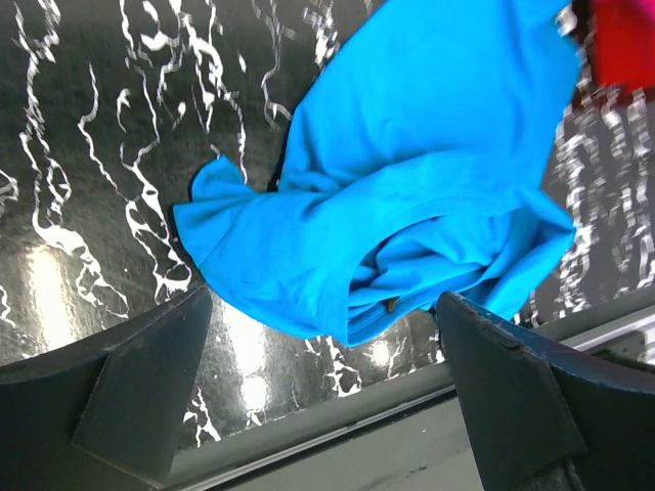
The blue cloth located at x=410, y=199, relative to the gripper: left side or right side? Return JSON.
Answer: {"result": "right"}
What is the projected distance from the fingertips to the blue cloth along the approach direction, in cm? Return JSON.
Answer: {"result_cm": 16.4}
